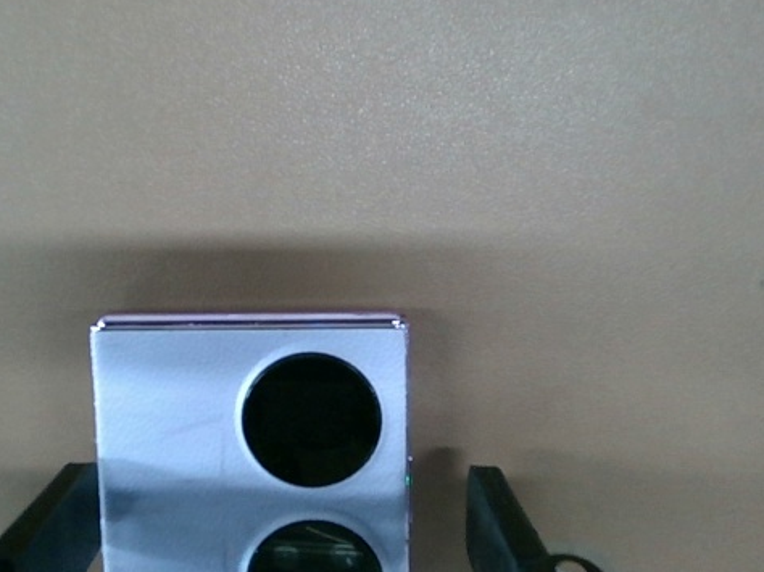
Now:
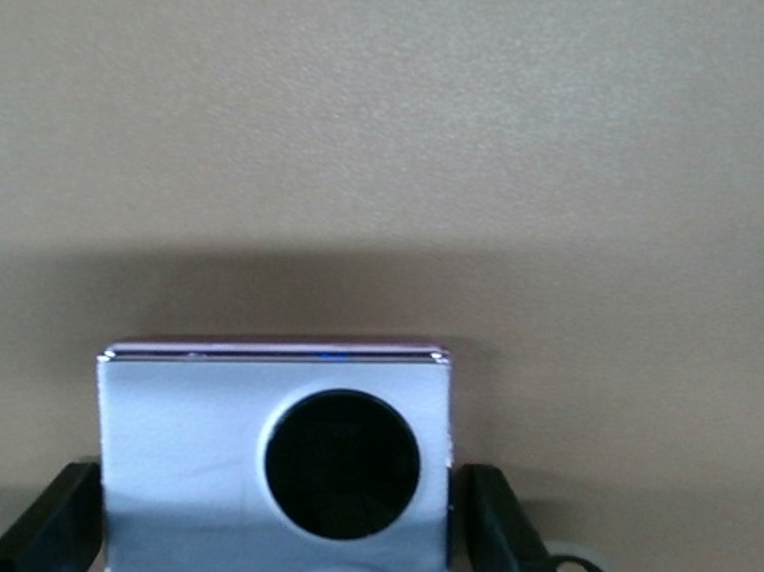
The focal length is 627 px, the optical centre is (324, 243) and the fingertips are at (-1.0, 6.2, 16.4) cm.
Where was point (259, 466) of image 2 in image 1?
[237, 422]
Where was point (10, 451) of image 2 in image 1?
[12, 432]
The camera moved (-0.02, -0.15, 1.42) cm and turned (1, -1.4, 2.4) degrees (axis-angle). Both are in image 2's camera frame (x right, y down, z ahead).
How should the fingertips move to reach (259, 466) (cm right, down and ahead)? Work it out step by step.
Same point in image 1: (237, 422)
Lens distortion: small
Without the rotation = (237, 422) rotated by (-1, 1.4, -2.4) degrees = (260, 437)
Shift in y = 437 - 466 = -29 px
Pixels from centre = 437 - 243 = 194 px
Depth = (focal length * move down - pixels from centre * move ahead) / shift = (627 * (-0.15) - 194 * 1.42) / (-29) = (-94.05 - 275.48) / (-29) = -369.53 / (-29) = 12.7 cm
Right of the camera = (x - centre x) * depth / focal length = (259 - 324) * 12.7 / 627 = -1.3 cm
Down from the camera = (y - centre y) * depth / focal length = (466 - 243) * 12.7 / 627 = 4.5 cm
Offset = (right, down, depth) - fingertips = (-1.3, 4.5, 12.7) - (-1.0, 6.2, 16.4) = (-0.3, -1.7, -3.7) cm
Between the fingers? no
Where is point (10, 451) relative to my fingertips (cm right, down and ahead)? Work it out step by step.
Same point in image 1: (12, 432)
Lens distortion: small
Without the rotation = (12, 432) rotated by (-1, 1.4, -2.4) degrees = (38, 454)
Shift in x = 38 - 10 = 28 px
Pixels from centre = 38 - 324 = -286 px
Depth = (focal length * move right - pixels from centre * move ahead) / shift = (627 * (-0.02) - (-286) * 1.42) / 28 = (-12.54 - (-406.12)) / 28 = 393.58 / 28 = 14.1 cm
Right of the camera = (x - centre x) * depth / focal length = (10 - 324) * 14.1 / 627 = -7.1 cm
Down from the camera = (y - centre y) * depth / focal length = (451 - 243) * 14.1 / 627 = 4.7 cm
Offset = (right, down, depth) - fingertips = (-7.1, 4.7, 14.1) - (-1.0, 6.2, 16.4) = (-6.1, -1.5, -2.3) cm
Between the fingers? no
